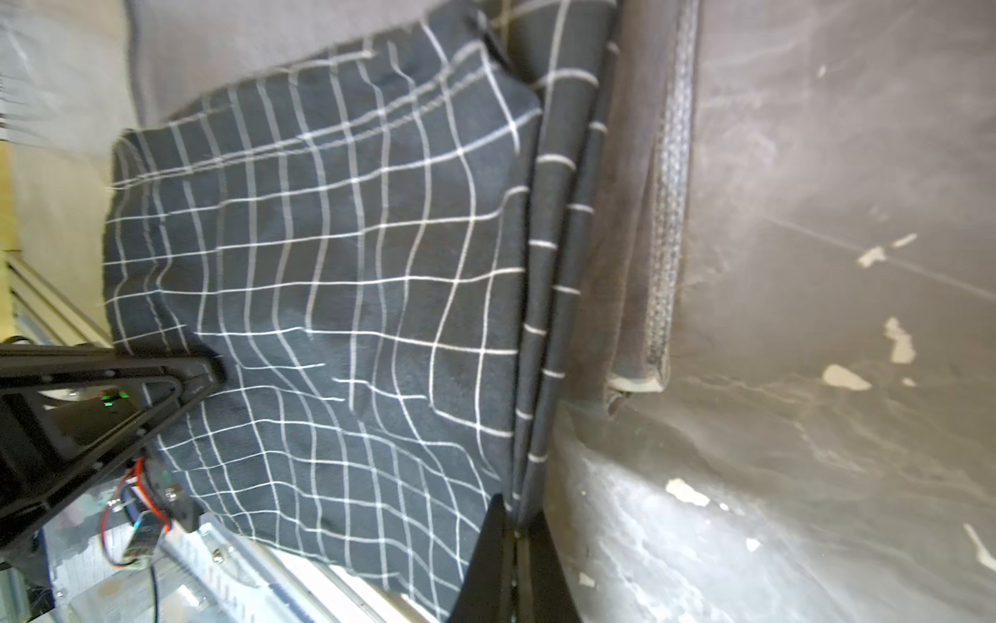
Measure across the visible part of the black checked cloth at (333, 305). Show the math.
True span: about 22.5 cm
Endpoints: (294, 552), (376, 35)
Span in pixels = sqrt((376 - 294)^2 + (552 - 35)^2) = 523 px
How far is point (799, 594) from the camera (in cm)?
10.4
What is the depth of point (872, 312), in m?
0.088
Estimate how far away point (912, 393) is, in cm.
8.7
